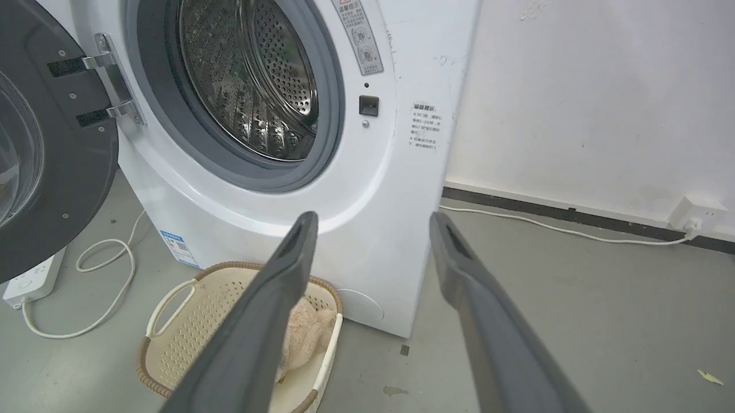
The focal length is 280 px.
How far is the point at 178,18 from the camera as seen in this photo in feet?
1.379

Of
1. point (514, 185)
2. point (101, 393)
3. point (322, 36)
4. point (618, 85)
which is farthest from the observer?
point (514, 185)

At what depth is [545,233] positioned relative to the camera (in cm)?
82.2

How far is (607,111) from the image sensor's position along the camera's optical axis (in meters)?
0.665

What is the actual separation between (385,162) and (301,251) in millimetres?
263

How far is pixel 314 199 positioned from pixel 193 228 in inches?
12.58

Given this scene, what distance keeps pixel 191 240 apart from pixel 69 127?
0.984 feet

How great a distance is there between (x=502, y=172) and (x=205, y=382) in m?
0.916

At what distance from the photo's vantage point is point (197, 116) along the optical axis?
50.3 cm

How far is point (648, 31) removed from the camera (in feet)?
1.814

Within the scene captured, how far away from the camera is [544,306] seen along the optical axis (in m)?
0.643

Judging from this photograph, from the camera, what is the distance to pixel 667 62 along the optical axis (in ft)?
1.874

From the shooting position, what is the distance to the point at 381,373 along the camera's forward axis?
21.14 inches

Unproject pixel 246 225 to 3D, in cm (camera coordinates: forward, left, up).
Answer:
(51.6, 21.9, -4.1)

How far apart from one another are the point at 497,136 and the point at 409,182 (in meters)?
0.574

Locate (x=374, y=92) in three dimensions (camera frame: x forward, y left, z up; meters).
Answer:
(0.309, -0.010, 0.122)

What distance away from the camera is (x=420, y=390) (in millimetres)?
513

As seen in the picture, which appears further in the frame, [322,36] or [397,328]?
[397,328]

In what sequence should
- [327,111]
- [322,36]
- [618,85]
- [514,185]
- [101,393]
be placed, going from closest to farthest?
[322,36], [327,111], [101,393], [618,85], [514,185]

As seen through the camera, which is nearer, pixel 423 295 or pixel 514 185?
pixel 423 295

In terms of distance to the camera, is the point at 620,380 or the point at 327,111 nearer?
the point at 327,111

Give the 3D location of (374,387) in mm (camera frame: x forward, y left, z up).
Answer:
(518, -17, -346)

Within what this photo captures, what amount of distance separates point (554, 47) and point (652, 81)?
23.1cm
